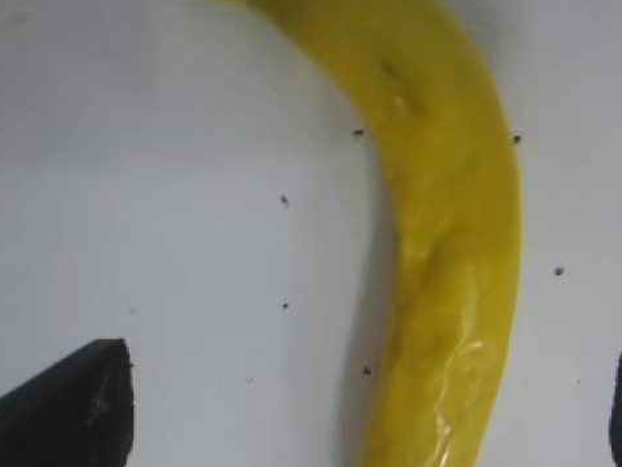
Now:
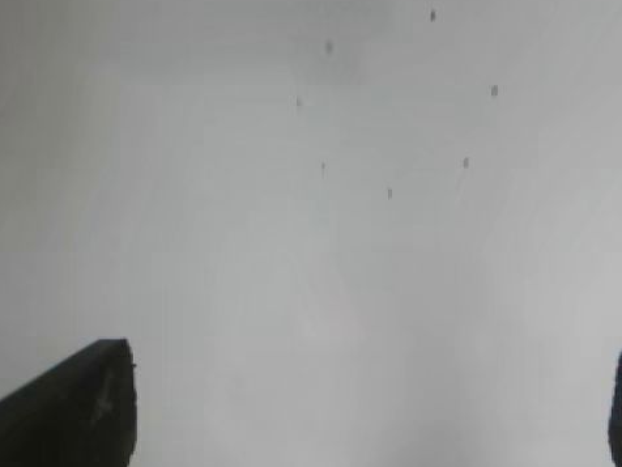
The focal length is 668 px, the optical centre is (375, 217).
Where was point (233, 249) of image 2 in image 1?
hidden
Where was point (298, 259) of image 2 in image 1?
[186, 435]
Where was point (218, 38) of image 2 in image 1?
[169, 86]
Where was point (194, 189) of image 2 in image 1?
[55, 291]
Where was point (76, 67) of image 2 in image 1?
out of view
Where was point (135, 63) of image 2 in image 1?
[20, 78]
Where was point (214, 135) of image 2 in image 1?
[116, 223]
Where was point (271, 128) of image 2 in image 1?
[207, 240]
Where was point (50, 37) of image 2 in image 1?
out of view
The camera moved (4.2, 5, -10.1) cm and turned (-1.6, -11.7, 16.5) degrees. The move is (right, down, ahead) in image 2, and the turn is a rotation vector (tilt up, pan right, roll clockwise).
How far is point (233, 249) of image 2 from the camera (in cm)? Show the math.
Match in image 1: hidden, so can't triangulate
Estimated depth ≈ 32.1 cm
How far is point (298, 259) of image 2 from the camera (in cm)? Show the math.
Match in image 1: (186, 435)
Lens distortion: small
With the camera's turn undone = (186, 435) rotated by (1.6, 11.7, -16.5) degrees = (390, 433)
Shift in y = 433 − 259 = 174 px
Pixels from centre = 433 − 217 = 216 px
Depth = (focal length × move down − pixels from centre × move ahead) ÷ shift = (668 × 5 − 216 × (-10.1)) ÷ 174 = (3340 − (-2181.6)) ÷ 174 = 5521.6 ÷ 174 = 31.7 cm
